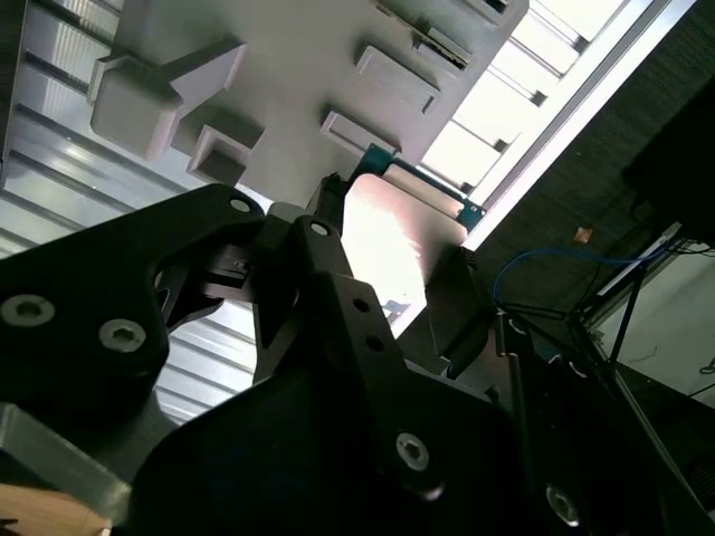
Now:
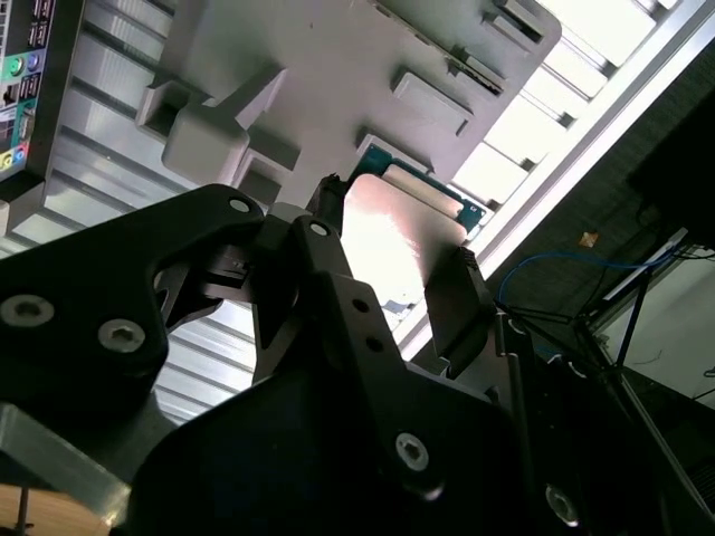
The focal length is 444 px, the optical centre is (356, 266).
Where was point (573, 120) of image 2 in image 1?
[545, 98]
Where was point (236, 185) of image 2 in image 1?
[194, 165]
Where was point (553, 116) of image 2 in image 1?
[525, 94]
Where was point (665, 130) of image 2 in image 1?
[659, 123]
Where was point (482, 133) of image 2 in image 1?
[449, 111]
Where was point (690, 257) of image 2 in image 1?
[686, 252]
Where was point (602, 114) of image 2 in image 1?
[574, 92]
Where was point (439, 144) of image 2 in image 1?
[406, 123]
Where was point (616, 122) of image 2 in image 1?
[589, 99]
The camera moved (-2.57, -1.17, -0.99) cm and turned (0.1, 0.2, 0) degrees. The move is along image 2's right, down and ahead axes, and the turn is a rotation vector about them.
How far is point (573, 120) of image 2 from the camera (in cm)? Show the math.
Match in image 1: (545, 98)
Lens distortion: small
Corrected for the turn = (545, 98) rotated by (-0.1, -0.2, 0) degrees = (543, 99)
Disparity in x = 543 − 573 = -30 px
Pixels from centre = 543 − 356 = 187 px
Depth = (focal length × move right − pixels from centre × move ahead) / disparity = (444 × (-2.57) − 187 × (-0.99)) / (-30) = (-1141.08 − (-185.13)) / (-30) = -955.95 / (-30) = 31.9 cm
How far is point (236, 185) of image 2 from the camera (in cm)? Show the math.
Match in image 1: (194, 165)
Lens distortion: small
Corrected for the turn = (194, 165) rotated by (-0.1, -0.2, 0) degrees = (192, 166)
Disparity in x = 192 − 236 = -44 px
Pixels from centre = 192 − 356 = -164 px
Depth = (focal length × move right − pixels from centre × move ahead) / disparity = (444 × (-2.57) − (-164) × (-0.99)) / (-44) = (-1141.08 − 162.36) / (-44) = -1303.44 / (-44) = 29.6 cm
